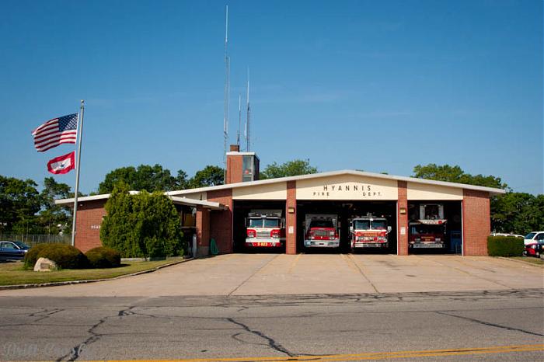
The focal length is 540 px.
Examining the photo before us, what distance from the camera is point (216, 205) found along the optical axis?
32188mm

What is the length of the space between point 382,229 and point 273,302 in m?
22.4

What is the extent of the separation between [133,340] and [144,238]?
2045 centimetres

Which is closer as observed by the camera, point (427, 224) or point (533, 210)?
point (427, 224)

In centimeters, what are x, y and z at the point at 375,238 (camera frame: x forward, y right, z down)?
(3416, 654, 360)

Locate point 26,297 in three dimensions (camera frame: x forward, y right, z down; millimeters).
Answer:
(13766, -6253, 2973)

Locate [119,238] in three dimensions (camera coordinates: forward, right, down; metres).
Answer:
(28.42, -8.02, 3.04)

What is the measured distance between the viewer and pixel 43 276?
18406 mm

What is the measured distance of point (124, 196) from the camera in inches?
1134

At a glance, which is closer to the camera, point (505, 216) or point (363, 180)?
point (363, 180)

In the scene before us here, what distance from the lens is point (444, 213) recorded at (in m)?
36.3

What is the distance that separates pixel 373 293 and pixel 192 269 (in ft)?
32.9

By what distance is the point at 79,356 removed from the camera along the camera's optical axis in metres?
7.35

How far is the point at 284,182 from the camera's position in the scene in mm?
35562

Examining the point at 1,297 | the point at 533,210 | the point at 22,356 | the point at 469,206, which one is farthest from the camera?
the point at 533,210

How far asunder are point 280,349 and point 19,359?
3510 millimetres

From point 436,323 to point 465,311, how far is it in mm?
1864

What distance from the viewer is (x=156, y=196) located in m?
28.7

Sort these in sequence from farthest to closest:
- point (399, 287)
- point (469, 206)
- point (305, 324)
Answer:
point (469, 206), point (399, 287), point (305, 324)

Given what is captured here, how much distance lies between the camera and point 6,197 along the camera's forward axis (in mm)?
65812

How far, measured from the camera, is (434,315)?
10.7 meters

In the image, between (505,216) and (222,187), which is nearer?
(222,187)

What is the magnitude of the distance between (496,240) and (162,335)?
28.0 m
